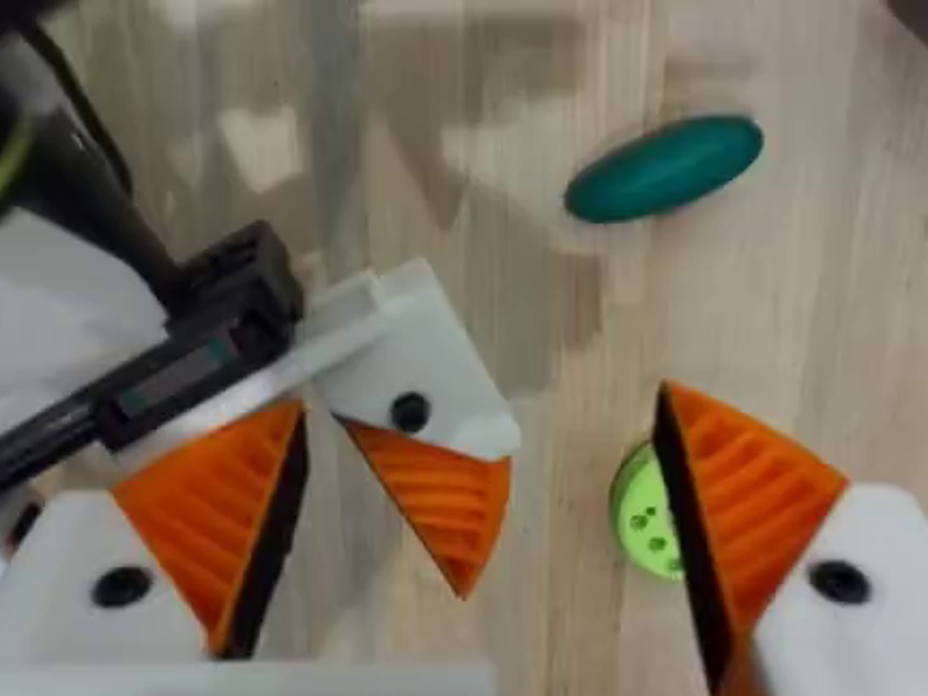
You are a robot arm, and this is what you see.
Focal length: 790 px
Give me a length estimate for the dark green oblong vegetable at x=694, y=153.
about 8.9 cm
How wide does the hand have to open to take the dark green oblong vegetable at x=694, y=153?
about 3.4 cm
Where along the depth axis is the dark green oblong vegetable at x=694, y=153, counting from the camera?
about 34.3 cm
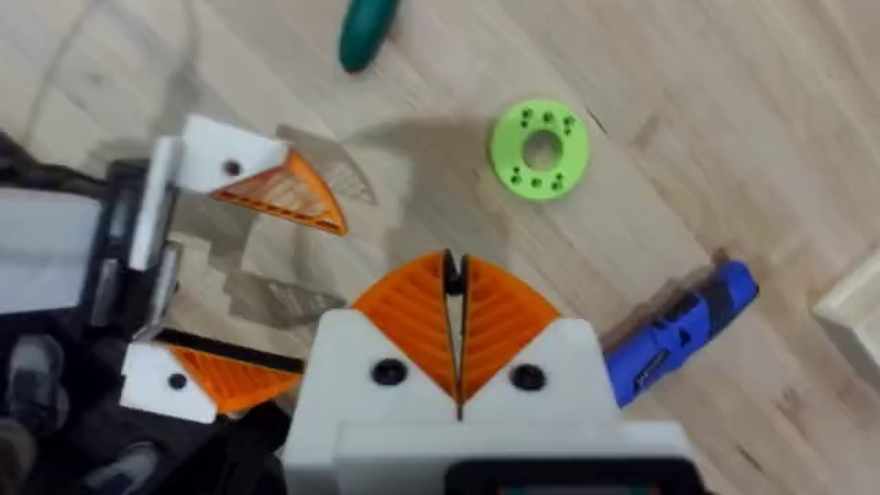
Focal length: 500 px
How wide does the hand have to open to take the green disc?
about 8.8 cm
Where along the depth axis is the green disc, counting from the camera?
about 43.7 cm
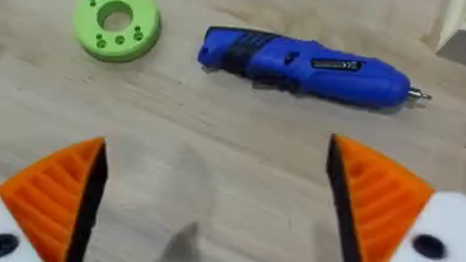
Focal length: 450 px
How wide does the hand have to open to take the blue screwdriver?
about 4.9 cm
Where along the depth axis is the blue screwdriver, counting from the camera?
about 43.2 cm
